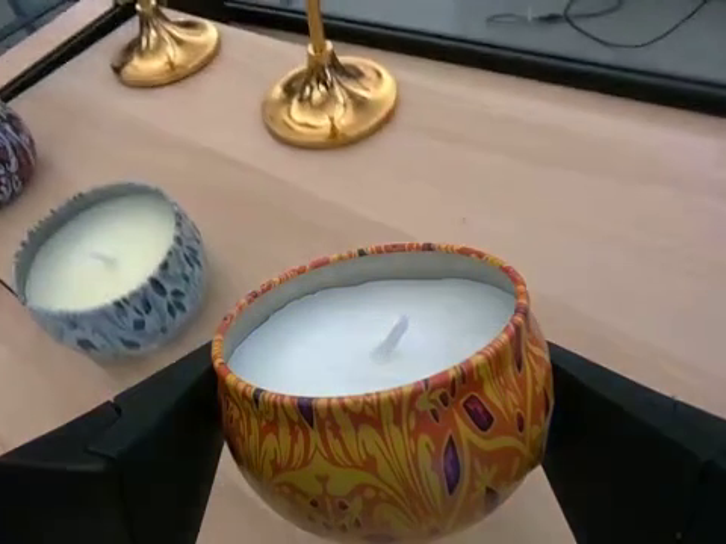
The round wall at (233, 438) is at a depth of 8.4 cm.
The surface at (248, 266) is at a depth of 19.3 cm.
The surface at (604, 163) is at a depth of 40.4 cm.
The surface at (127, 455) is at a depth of 5.9 cm.
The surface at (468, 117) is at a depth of 23.8 cm.
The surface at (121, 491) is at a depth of 5.8 cm.
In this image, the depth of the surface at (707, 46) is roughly 179.6 cm.
